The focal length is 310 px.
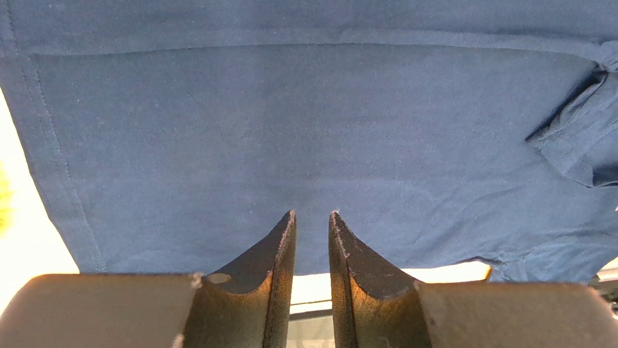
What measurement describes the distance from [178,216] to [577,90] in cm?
34.9

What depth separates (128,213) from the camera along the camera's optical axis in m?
0.253

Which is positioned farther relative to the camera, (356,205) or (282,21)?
(356,205)

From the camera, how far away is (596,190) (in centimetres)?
33.1

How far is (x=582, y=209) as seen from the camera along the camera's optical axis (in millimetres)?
341

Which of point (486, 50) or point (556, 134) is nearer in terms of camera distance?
point (486, 50)

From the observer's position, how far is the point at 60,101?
200 mm

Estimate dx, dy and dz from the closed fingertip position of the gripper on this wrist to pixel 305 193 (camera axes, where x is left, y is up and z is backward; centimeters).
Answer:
(0.6, 0.5, -12.1)

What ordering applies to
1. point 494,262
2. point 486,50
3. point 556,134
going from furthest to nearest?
point 494,262 → point 556,134 → point 486,50

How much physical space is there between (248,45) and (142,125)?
9.3cm

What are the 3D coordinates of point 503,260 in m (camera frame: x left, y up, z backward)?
(-0.224, -0.098, -0.367)

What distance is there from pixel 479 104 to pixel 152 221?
0.933ft

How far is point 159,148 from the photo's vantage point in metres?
0.228

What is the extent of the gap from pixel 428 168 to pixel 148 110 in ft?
0.744

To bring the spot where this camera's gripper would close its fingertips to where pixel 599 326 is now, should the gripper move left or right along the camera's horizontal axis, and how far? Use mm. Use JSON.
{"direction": "right", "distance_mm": 28}

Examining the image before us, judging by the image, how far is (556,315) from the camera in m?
0.031

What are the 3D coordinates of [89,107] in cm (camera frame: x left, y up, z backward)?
(14.8, 4.6, -20.4)

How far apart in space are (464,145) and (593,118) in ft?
0.400

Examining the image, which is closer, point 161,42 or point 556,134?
point 161,42

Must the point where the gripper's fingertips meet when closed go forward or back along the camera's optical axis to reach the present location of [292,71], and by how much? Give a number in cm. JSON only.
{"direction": "forward", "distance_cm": 6.5}

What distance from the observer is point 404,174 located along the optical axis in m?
0.276

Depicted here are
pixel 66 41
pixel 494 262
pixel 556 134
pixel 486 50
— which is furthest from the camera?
pixel 494 262

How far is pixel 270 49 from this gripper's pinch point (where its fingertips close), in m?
0.120

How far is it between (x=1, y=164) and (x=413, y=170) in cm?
31.0

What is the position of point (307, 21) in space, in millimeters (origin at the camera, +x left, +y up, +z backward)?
(4, 99, -199)

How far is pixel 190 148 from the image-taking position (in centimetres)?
23.2

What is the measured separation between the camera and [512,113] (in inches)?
10.22
